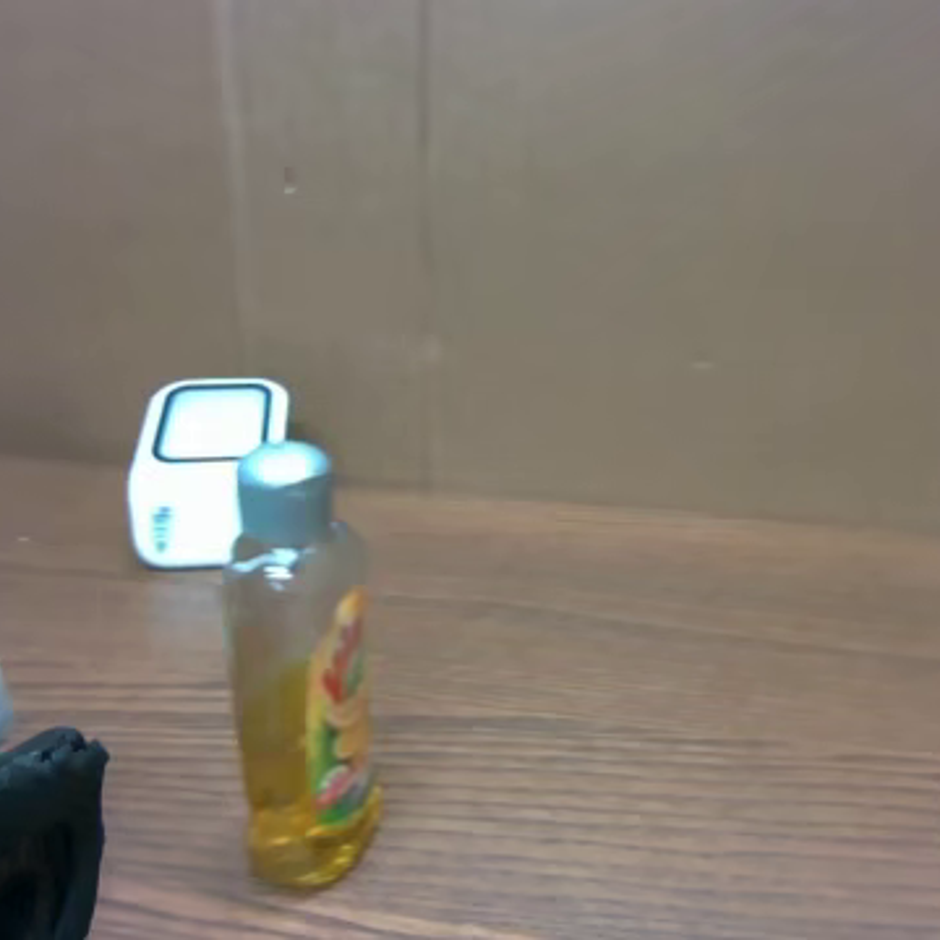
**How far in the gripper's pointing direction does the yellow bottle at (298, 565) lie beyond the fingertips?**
approximately 0.169 meters

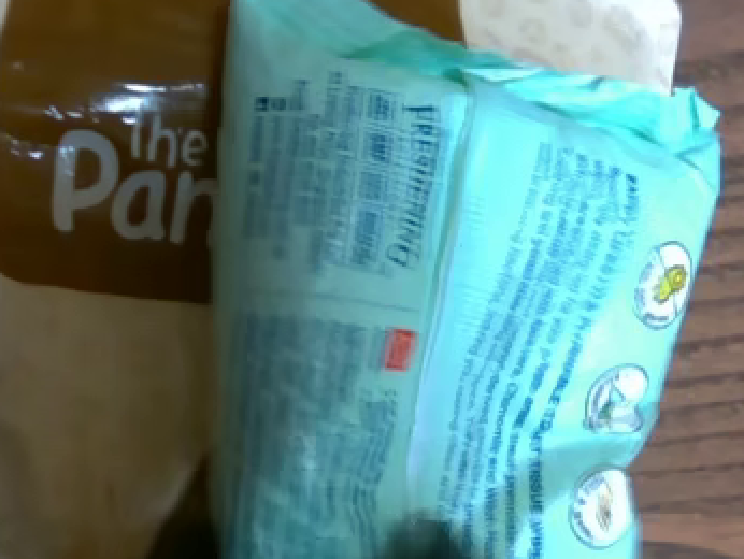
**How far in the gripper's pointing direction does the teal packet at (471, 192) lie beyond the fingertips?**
approximately 0.007 meters

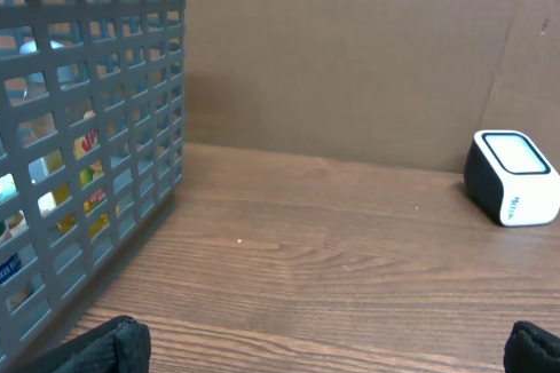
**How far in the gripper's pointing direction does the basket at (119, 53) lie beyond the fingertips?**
approximately 0.214 meters

